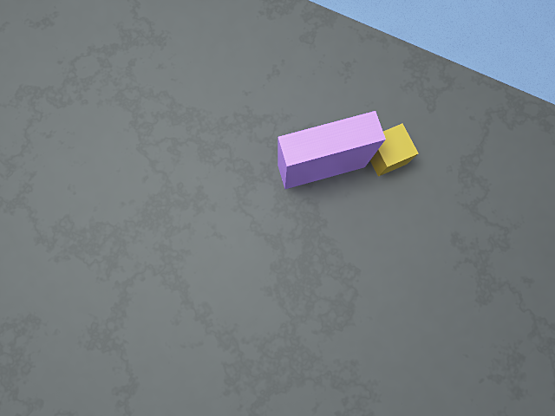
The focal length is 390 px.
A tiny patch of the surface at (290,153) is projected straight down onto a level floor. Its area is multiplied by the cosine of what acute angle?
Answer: Roughly 0 deg.
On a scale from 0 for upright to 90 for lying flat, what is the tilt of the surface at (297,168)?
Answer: Roughly 0 deg.
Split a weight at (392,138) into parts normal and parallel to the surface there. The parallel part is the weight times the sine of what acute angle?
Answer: Roughly 0 deg.
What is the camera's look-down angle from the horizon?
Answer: Roughly 79 deg.
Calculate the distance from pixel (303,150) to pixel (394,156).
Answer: Roughly 11 cm.
